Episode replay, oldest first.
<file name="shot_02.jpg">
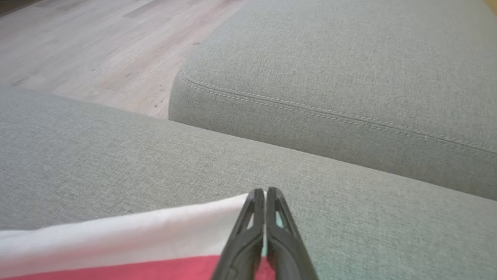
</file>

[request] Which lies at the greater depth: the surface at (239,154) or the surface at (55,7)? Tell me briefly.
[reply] The surface at (55,7), I'd say.
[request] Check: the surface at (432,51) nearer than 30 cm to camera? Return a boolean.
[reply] False
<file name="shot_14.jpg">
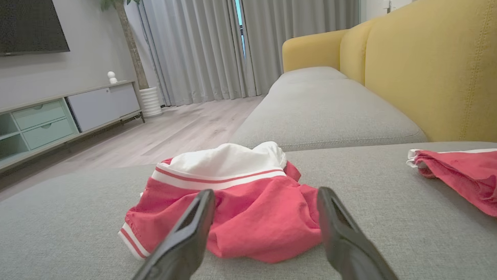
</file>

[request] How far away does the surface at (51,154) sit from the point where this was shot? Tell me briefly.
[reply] I'd say 243.9 cm.
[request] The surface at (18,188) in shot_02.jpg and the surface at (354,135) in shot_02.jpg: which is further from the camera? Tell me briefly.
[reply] Farther: the surface at (354,135) in shot_02.jpg
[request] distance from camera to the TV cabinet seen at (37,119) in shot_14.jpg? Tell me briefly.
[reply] Approximately 202.2 cm.
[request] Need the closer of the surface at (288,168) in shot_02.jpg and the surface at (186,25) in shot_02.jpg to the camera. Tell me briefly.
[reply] The surface at (288,168) in shot_02.jpg.
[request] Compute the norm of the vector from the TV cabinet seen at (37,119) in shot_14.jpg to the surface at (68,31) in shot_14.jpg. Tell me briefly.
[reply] Roughly 124.0 cm in a straight line.
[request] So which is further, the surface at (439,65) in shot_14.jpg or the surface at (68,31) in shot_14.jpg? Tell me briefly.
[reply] The surface at (68,31) in shot_14.jpg is the more distant one.
